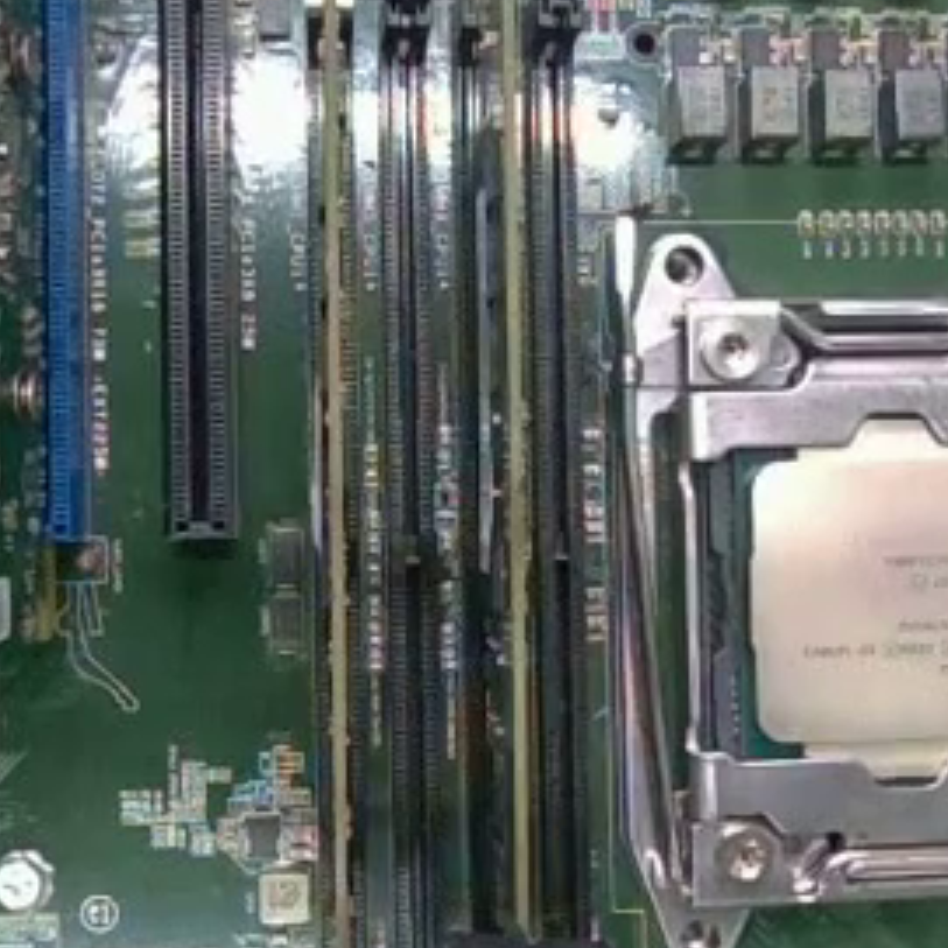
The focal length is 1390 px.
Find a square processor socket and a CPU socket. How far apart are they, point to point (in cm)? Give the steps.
Square processor socket: at (904, 550), depth ≈ 19.0 cm
CPU socket: at (893, 690), depth ≈ 19.0 cm
Difference in the image plane ≈ 1.9 cm
Depth difference = 19.0 - 19.0 = 0.0 cm
Distance = √(difference in the image plane² + depth difference²) = √(1.9² + 0.0²) = 1.9 cm
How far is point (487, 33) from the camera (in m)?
0.19
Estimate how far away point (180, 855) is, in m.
0.19
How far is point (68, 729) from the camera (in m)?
0.19
